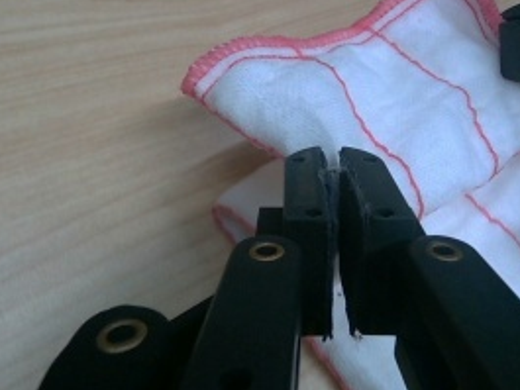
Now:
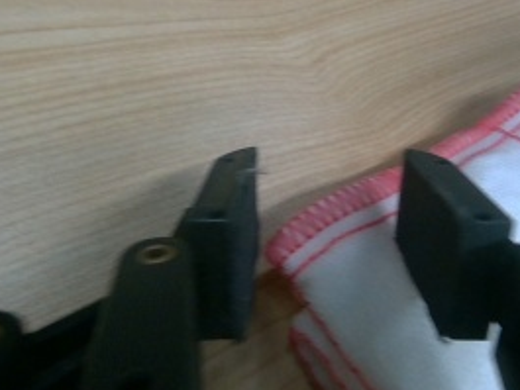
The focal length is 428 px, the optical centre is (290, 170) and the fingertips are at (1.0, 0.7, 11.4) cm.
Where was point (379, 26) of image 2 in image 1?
[305, 12]
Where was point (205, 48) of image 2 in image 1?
[159, 34]
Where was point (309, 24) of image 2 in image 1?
[244, 14]
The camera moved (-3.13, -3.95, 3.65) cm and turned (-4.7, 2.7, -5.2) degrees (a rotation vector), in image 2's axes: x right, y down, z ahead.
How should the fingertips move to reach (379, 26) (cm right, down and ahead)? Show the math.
Same point in image 1: (305, 12)
Lens distortion: small
Without the rotation = (305, 12) rotated by (4.7, -2.7, 5.2) degrees = (301, -28)
Shift in x = 301 − 379 = -78 px
Pixels from centre = 301 − 290 = 11 px
Depth = (focal length × move right − pixels from centre × move ahead) ÷ shift = (428 × (-3.13) − 11 × 3.65) ÷ (-78) = (-1339.64 − 40.15) ÷ (-78) = -1379.79 ÷ (-78) = 17.7 cm
Right of the camera = (x − centre x) × depth ÷ focal length = (379 − 290) × 17.7 ÷ 428 = 3.7 cm
Down from the camera = (y − centre y) × depth ÷ focal length = (26 − 170) × 17.7 ÷ 428 = -6.0 cm
From the fingertips = (right, down, depth) − fingertips = (3.7, -6.0, 17.7) − (1.0, 0.7, 11.4) = (2.7, -6.7, 6.3) cm
Between the fingers? no
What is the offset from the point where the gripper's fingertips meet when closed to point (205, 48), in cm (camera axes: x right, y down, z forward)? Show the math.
Same point in image 1: (159, 34)
Lens distortion: small
Without the rotation = (159, 34) rotated by (4.7, -2.7, 5.2) degrees = (147, -21)
Shift in y = -21 − 48 = -69 px
Pixels from centre = -21 − 170 = -191 px
Depth = (focal length × move down − pixels from centre × move ahead) ÷ shift = (428 × (-3.95) − (-191) × 3.65) ÷ (-69) = (-1690.6 − (-697.15)) ÷ (-69) = -993.45 ÷ (-69) = 14.4 cm
Right of the camera = (x − centre x) × depth ÷ focal length = (205 − 290) × 14.4 ÷ 428 = -2.9 cm
Down from the camera = (y − centre y) × depth ÷ focal length = (48 − 170) × 14.4 ÷ 428 = -4.1 cm
From the fingertips = (right, down, depth) − fingertips = (-2.9, -4.1, 14.4) − (1.0, 0.7, 11.4) = (-3.9, -4.8, 3.0) cm
Between the fingers? no
